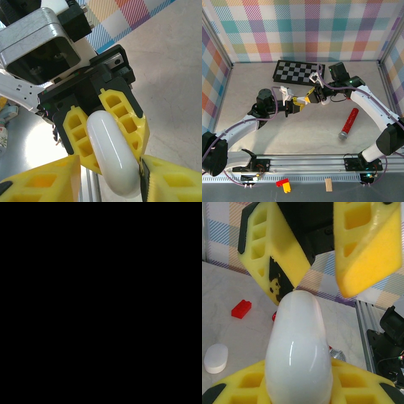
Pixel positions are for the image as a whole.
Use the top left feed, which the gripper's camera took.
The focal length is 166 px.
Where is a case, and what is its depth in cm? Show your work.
Location: (111, 155)
Endpoints: (97, 162), (129, 147)
Size in pixels = √((129 - 97)² + (162 - 147)²) = 35 px
Physical size ≈ 2.1 cm
Distance = focal length · physical size / size in pixels = 166 · 2.1 / 35 = 10.0 cm
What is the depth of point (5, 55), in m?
0.092
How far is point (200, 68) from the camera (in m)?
0.397
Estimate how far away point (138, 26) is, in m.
0.617
